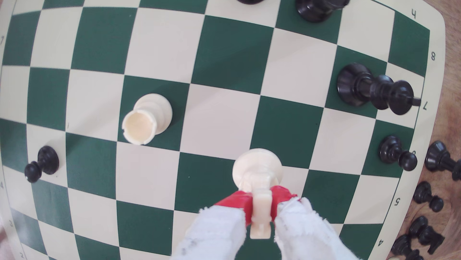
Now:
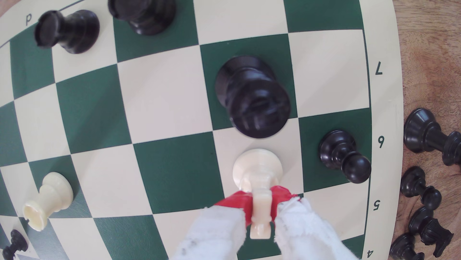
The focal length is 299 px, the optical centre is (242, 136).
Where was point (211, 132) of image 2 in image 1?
[322, 108]
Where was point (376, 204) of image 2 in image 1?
[397, 200]
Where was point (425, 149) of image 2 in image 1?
[439, 168]
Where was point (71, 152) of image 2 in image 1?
[192, 82]
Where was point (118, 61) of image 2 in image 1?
[275, 27]
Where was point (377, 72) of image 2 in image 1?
[424, 108]
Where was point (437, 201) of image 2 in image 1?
[441, 205]
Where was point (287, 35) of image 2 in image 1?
[386, 63]
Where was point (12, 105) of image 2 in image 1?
[133, 12]
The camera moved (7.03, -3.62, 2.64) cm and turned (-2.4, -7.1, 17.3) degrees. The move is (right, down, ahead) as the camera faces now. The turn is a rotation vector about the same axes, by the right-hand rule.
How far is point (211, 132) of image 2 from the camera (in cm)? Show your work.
Same point in image 1: (322, 108)
Lens distortion: small
With the camera's turn undone = (322, 108) rotated by (2.4, 7.1, -17.3) degrees = (349, 65)
Parallax in x = 349 - 211 = 138 px
Pixels from centre = 349 - 242 = 107 px
Depth = (focal length · move right - pixels from centre · move ahead) / parallax = (299 · 7.03 - 107 · 2.64) / 138 = (2101.97 - 282.48) / 138 = 1819.49 / 138 = 13.2 cm
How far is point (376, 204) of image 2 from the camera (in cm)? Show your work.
Same point in image 1: (397, 200)
Lens distortion: too large to triangulate
Estimated depth ≈ 14.5 cm
